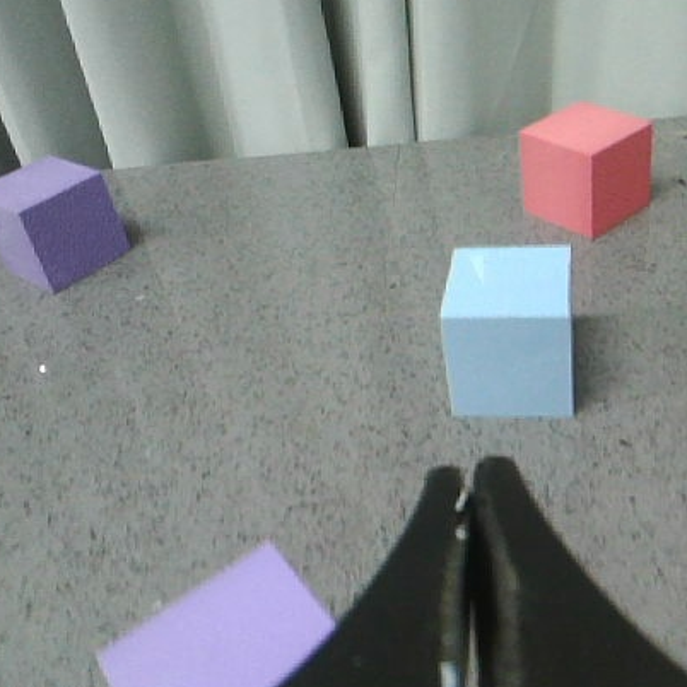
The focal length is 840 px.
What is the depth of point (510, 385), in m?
0.403
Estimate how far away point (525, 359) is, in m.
0.393
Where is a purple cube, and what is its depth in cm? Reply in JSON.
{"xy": [50, 217], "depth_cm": 52.8}
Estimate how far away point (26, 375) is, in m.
0.476
